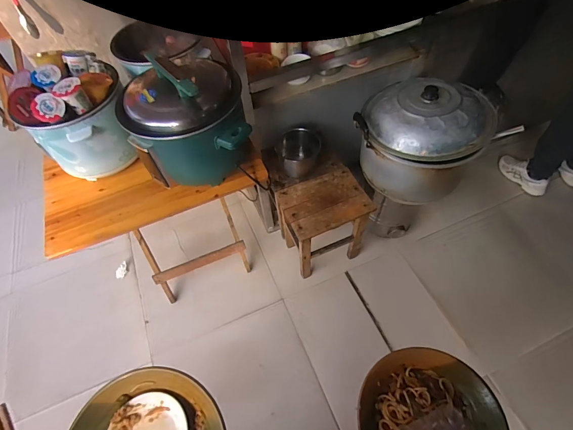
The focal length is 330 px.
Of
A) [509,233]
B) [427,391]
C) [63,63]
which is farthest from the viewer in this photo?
[509,233]

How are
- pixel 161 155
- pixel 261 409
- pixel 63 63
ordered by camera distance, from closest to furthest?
pixel 161 155, pixel 63 63, pixel 261 409

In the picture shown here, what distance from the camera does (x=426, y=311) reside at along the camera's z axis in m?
1.53

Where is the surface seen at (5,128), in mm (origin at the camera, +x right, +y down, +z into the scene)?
(-1760, -541, 2070)

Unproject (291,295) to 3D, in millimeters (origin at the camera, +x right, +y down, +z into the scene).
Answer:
(22, 354, 1448)

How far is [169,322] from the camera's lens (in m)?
1.42

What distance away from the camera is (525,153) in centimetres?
171.9

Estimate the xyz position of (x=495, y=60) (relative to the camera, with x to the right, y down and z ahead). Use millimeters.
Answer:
(928, -685, 1461)

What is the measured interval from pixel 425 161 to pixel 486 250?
836 millimetres

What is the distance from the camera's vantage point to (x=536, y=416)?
4.643 ft

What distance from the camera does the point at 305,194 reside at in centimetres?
126.3

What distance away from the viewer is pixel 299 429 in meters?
1.19

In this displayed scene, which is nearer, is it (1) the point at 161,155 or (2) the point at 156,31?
(1) the point at 161,155

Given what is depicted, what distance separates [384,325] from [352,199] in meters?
0.77

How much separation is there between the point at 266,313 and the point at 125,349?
612 mm

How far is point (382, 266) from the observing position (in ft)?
5.57

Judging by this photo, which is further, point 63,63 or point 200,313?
point 200,313

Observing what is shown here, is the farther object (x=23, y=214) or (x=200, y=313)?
(x=23, y=214)

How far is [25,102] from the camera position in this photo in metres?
0.84

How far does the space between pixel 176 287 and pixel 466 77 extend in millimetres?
1581

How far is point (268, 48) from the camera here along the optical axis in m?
1.14

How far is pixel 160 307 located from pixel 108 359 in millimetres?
290

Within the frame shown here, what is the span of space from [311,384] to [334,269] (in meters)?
0.49
